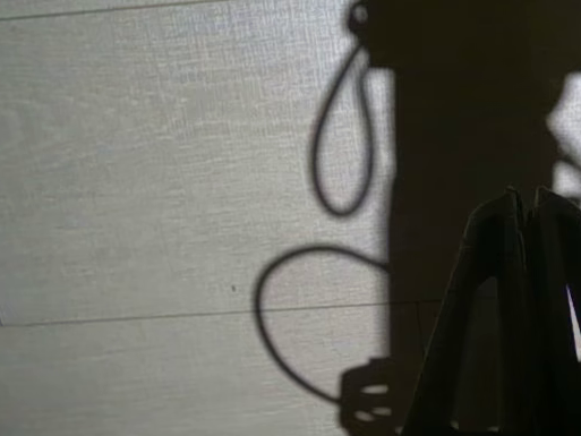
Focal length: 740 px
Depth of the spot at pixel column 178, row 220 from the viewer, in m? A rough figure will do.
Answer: 0.49 m
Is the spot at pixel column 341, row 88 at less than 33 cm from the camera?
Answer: no
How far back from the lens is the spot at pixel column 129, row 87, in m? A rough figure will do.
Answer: 0.47 m
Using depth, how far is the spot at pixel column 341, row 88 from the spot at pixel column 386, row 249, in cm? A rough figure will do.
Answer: 10 cm
